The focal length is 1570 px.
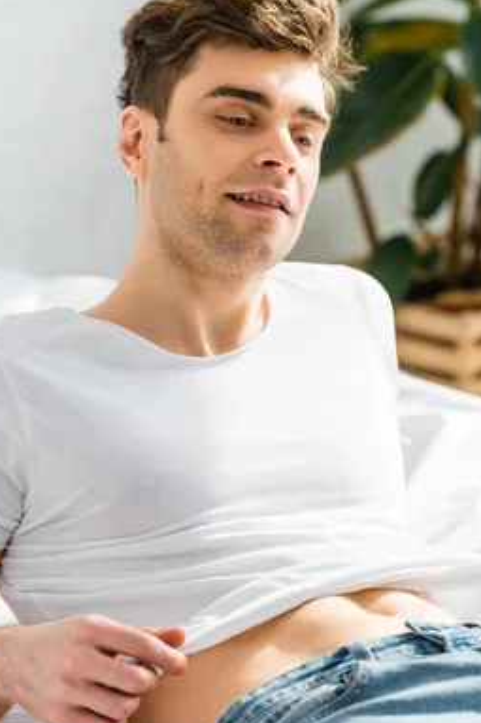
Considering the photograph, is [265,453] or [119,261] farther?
[119,261]

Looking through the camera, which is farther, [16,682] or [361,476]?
[361,476]

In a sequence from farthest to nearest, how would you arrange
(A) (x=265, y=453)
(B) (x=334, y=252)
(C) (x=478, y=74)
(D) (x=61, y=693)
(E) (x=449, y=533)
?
1. (B) (x=334, y=252)
2. (C) (x=478, y=74)
3. (E) (x=449, y=533)
4. (A) (x=265, y=453)
5. (D) (x=61, y=693)

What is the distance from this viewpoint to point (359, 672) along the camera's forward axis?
3.48 ft

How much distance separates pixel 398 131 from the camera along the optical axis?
2.69 m

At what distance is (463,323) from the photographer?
276cm

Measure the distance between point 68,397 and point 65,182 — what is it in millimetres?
1534

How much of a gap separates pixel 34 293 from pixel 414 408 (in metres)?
0.58

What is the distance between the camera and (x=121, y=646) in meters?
1.03

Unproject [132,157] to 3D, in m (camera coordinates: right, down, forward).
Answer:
(-0.10, -0.18, 1.40)

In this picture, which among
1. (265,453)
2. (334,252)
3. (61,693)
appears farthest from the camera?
(334,252)

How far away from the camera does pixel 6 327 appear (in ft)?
4.16

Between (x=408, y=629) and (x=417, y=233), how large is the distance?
85.7 inches

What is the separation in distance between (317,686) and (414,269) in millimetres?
1791

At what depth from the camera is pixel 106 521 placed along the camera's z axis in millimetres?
1212

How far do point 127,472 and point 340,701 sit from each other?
26cm

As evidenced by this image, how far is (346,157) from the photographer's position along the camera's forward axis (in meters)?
2.66

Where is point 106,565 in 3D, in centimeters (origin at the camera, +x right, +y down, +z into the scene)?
(-10, 16, 122)

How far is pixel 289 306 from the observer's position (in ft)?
4.77

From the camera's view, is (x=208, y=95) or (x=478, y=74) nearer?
(x=208, y=95)

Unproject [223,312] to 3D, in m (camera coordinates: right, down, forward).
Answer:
(-0.01, -0.04, 1.36)

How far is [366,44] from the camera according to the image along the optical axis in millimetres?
2782

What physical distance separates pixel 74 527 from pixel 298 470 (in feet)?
0.66
